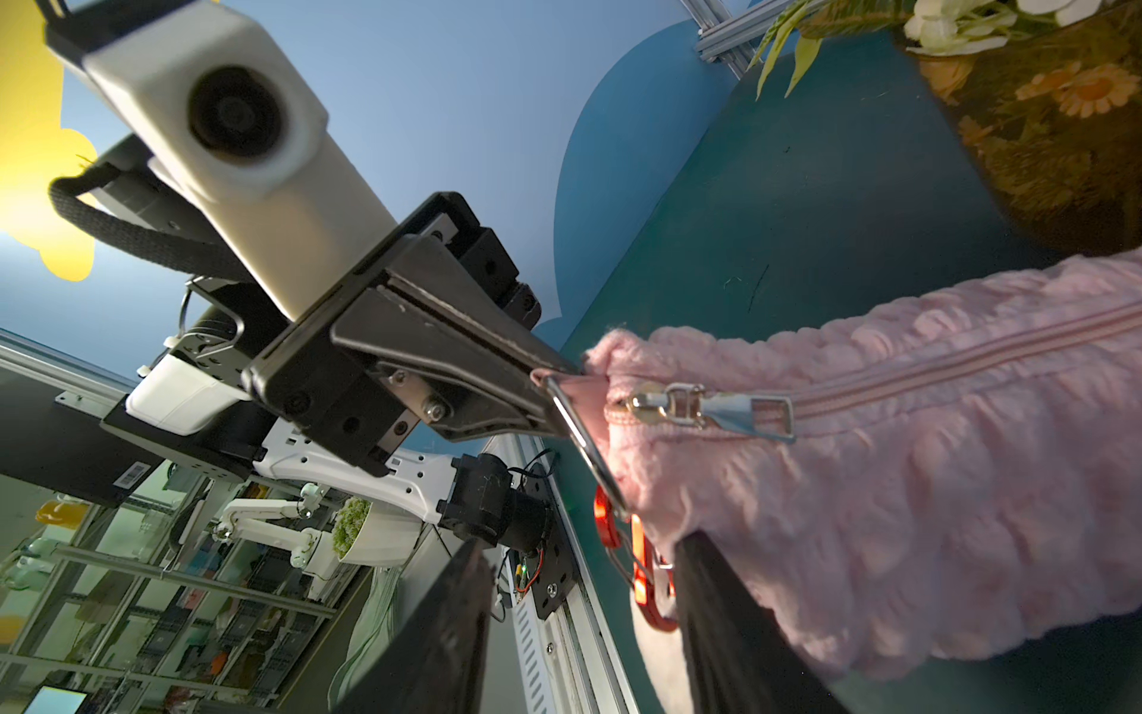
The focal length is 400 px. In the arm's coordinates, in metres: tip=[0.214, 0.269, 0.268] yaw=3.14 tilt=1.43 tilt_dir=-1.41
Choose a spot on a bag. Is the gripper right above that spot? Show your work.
Bag: at (925, 509)
Where the gripper would land: below the picture
Error right in the picture ≈ 0.061 m
Error up in the picture ≈ 0.015 m
Picture right, in the arm's axes = (cos(yaw), sin(yaw)) = (cos(3.14), sin(3.14)) = (-1.000, 0.002)
Picture up, in the arm's axes = (-sin(yaw), cos(yaw)) = (-0.002, -1.000)
Move = error right × picture right + error up × picture up = 0.061 × (-1.000, 0.002) + 0.015 × (-0.002, -1.000) = (-0.061, -0.015) m
New position = tip + move = (0.214, 0.269) + (-0.061, -0.015) = (0.153, 0.254) m
Distance to move = √((-0.061)² + (-0.015)²) = 0.063 m
Lined up (within 0.02 m)? 0.063 ≥ 0.02, so no
